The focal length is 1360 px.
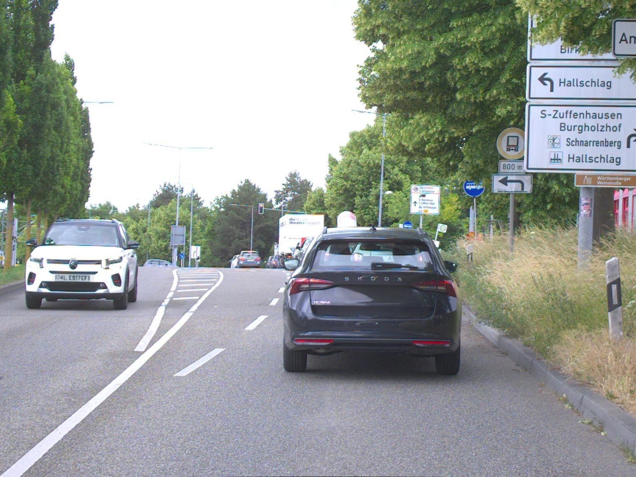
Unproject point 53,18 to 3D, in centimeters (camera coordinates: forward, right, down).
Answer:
(4187, -812, -673)

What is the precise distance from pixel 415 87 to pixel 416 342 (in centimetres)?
1319

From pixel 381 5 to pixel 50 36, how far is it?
17167 millimetres

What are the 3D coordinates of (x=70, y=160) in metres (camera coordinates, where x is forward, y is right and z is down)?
(47.81, -8.68, -2.71)

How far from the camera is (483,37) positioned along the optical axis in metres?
23.5

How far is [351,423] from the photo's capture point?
10.3m

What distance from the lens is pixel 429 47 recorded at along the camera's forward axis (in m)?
24.2

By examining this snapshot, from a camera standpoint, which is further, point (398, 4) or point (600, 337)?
point (398, 4)

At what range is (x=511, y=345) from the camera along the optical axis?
54.2ft

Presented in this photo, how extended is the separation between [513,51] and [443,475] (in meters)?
16.7

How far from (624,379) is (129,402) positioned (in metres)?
4.11

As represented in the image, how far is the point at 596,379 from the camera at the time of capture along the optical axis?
11456 mm

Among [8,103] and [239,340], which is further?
[8,103]

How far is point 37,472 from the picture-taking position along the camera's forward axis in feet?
26.9

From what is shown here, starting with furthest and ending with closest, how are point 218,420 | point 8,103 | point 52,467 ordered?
point 8,103 → point 218,420 → point 52,467

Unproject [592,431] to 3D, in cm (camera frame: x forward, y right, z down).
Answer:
(1015, 204, 143)

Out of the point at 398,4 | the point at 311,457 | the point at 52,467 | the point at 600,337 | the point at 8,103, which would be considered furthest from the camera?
the point at 8,103

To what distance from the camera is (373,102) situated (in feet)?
94.1

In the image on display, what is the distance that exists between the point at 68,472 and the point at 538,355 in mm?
7538

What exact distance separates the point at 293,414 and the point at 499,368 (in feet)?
14.4

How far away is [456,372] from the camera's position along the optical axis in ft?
42.6

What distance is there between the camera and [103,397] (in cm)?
1174

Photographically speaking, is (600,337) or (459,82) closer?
(600,337)
